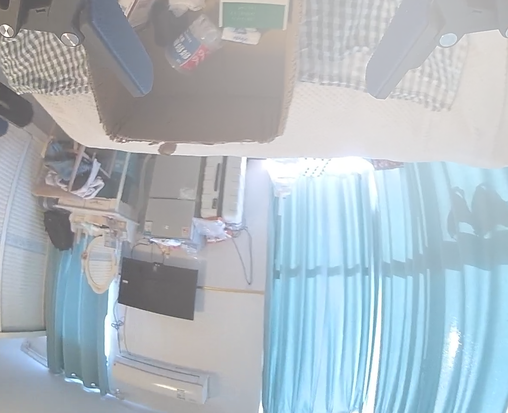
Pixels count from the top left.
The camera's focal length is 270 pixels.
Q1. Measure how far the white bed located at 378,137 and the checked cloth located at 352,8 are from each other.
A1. About 1.0 feet

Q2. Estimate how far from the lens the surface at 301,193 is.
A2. About 7.4 feet

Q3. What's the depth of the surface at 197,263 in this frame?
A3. About 6.8 feet

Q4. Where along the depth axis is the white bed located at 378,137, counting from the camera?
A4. About 1.7 feet

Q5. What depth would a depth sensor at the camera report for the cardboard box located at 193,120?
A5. About 1.2 feet

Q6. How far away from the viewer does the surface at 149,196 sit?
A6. About 6.2 feet

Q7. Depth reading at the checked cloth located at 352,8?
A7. About 0.9 feet

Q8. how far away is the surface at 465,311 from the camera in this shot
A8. About 2.6 feet

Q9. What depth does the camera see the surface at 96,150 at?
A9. About 5.3 feet

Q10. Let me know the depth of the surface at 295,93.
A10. About 1.4 feet

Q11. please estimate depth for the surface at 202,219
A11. About 5.8 feet

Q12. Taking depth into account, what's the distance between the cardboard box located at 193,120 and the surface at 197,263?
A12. About 6.1 feet

